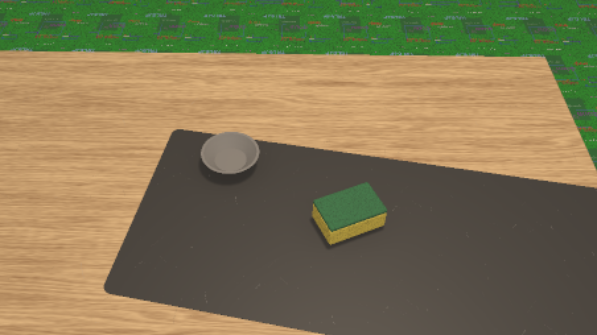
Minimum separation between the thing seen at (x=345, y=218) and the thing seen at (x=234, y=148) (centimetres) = 11.4
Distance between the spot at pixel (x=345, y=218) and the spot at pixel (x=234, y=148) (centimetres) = 22.3
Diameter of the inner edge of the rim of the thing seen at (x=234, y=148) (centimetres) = 7.9
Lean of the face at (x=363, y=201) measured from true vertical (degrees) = 90
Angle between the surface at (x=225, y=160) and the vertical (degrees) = 89
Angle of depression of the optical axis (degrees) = 47
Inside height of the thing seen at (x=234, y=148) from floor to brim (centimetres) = 1.7
